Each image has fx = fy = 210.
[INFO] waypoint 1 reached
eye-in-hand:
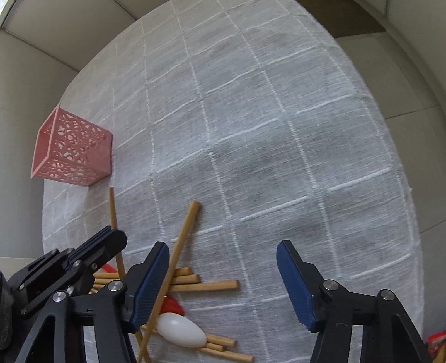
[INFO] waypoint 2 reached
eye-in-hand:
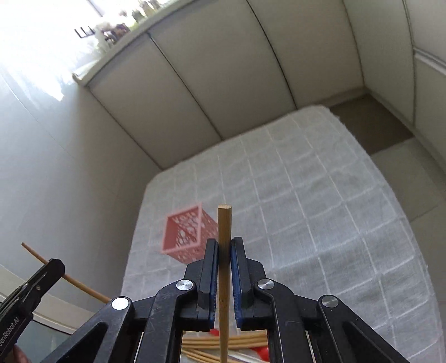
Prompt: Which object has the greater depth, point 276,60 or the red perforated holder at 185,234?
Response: Point 276,60

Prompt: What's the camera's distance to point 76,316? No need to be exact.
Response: 0.34 meters

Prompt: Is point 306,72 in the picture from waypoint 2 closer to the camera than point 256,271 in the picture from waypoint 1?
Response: No

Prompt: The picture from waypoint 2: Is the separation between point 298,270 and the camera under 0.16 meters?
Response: No

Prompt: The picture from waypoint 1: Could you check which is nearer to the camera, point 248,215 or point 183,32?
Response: Point 248,215

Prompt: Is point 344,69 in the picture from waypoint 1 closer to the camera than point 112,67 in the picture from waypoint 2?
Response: Yes

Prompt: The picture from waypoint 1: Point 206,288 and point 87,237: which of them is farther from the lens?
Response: Point 87,237

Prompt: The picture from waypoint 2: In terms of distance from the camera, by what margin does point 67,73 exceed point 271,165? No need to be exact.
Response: 0.19 meters

